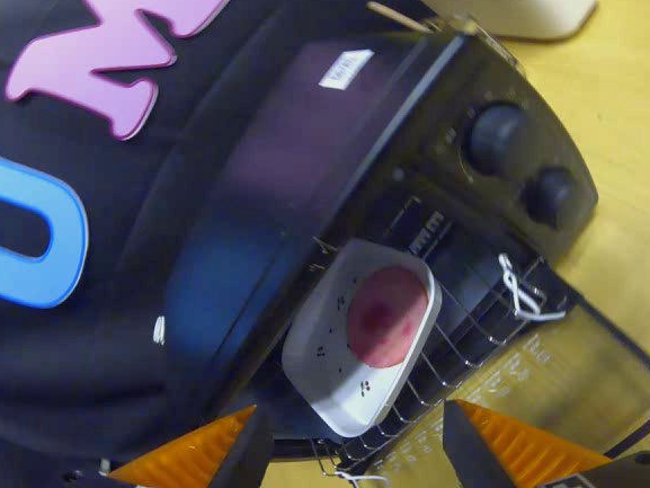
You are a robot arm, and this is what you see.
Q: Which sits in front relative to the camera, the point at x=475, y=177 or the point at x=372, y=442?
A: The point at x=475, y=177
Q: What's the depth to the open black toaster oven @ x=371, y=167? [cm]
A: 12.8 cm
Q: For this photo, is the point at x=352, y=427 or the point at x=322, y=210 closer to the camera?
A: The point at x=322, y=210
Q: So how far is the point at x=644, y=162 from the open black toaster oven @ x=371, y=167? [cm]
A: 23.6 cm
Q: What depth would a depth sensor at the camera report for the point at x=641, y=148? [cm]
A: 19.8 cm
